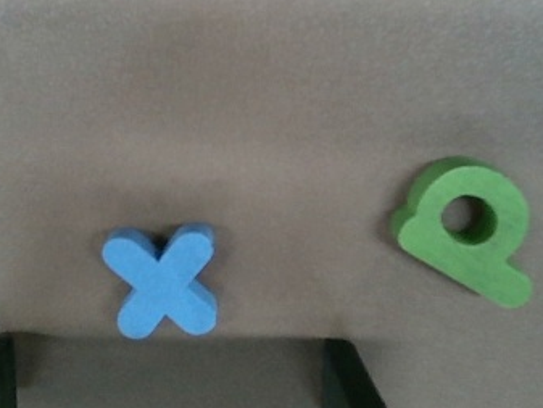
Measuring each object's horizontal distance from the right edge of the image, which is farther, the small green letter at (476, 253) or the blue cross-shaped letter at (166, 289)?
A) the small green letter
B) the blue cross-shaped letter
-> B) the blue cross-shaped letter
Which direction, right or left, should a viewer glance to move from the blue cross-shaped letter at (166, 289) over to the small green letter at (476, 253) in this picture?
A) right
B) left
-> A) right
